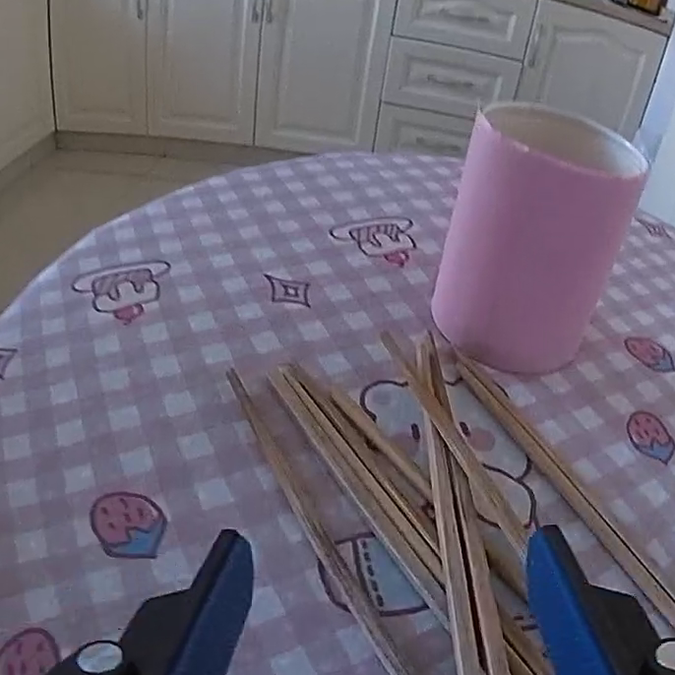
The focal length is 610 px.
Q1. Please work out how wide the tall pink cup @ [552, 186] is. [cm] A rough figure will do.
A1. 7 cm, roughly.

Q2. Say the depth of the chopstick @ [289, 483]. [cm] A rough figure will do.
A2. Around 22 cm.

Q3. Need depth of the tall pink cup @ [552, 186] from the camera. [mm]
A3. The depth is 222 mm.

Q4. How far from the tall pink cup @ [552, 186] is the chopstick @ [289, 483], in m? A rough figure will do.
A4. Close to 0.15 m.

